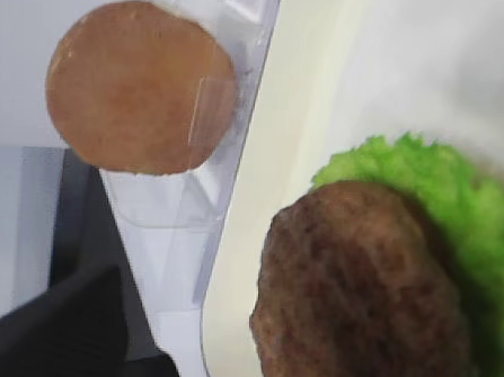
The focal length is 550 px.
Would you say the lettuce at <469, 208> is left or right of the gripper?
Answer:
right
What's the vertical misalignment between the gripper heading and the patty at <360, 329>, seen in the wrist cam? Give it in cm.
Answer:
down by 2.1 cm
Please tell me how far I should go up or down in the end effector's frame to center on the lettuce at <469, 208>. Give it in cm.
Answer:
up by 1.0 cm
side-to-side offset of the patty at <360, 329> from fingertips
Give it in cm.
Answer:
right by 0.9 cm
What distance along the pointing axis separates the jaws from the lettuce at <469, 208>? Give it in cm.
Answer:
2.4 cm
